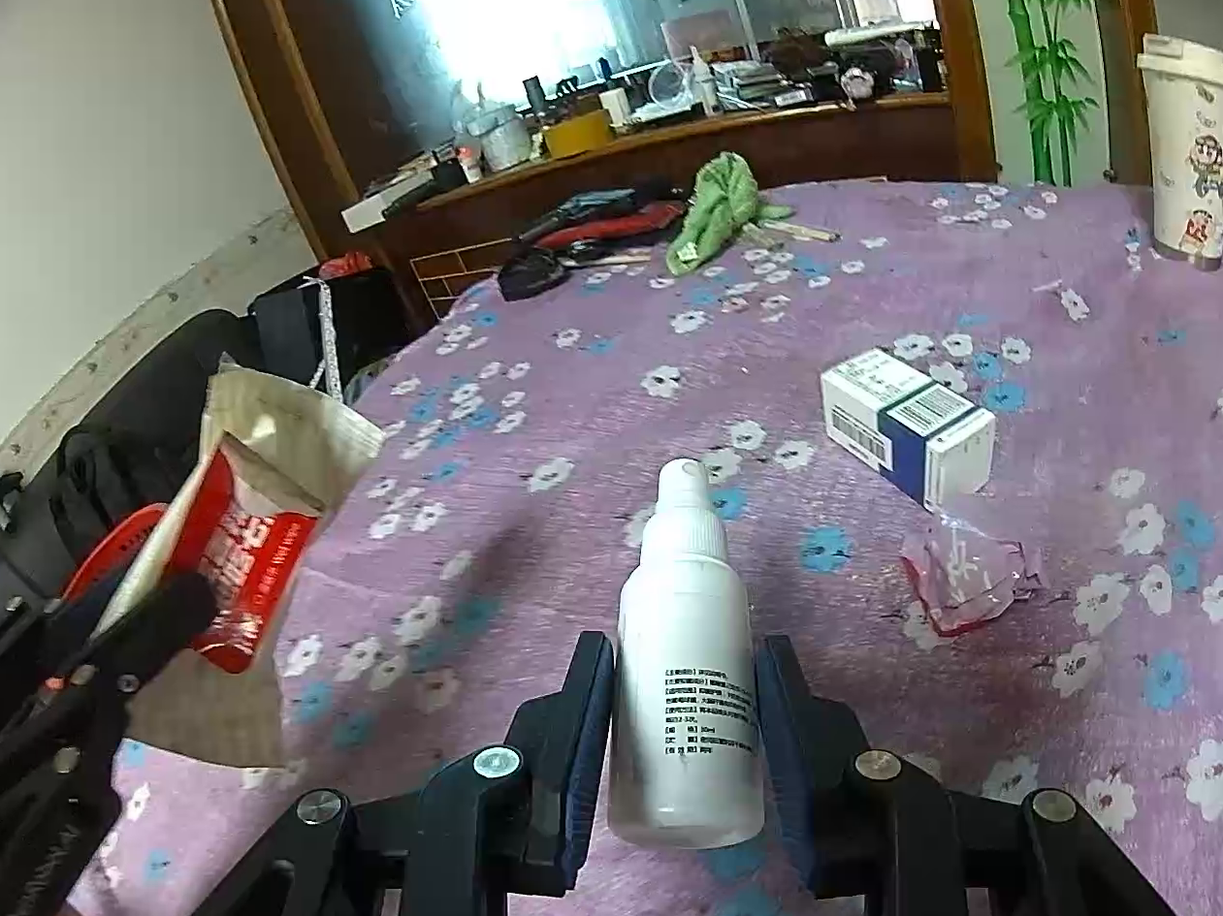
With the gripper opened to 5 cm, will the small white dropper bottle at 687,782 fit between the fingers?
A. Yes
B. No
A.
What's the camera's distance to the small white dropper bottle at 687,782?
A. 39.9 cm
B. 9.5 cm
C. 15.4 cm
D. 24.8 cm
B.
